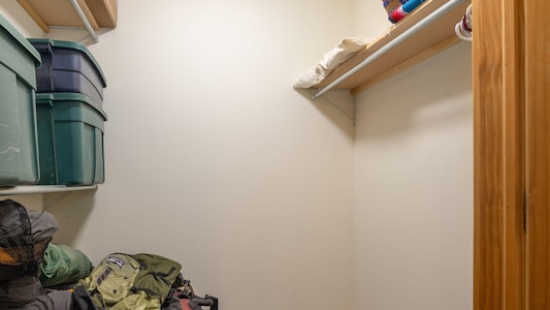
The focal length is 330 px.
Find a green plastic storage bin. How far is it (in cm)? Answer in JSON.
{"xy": [12, 105], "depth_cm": 81.6}
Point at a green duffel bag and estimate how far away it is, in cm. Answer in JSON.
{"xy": [63, 266], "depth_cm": 122.5}
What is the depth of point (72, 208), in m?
1.62
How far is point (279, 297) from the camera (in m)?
1.77
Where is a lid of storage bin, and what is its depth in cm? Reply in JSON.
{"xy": [71, 47], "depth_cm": 125.0}
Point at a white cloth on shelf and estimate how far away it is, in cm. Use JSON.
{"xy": [330, 61], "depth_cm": 145.3}
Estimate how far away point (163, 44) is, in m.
1.69
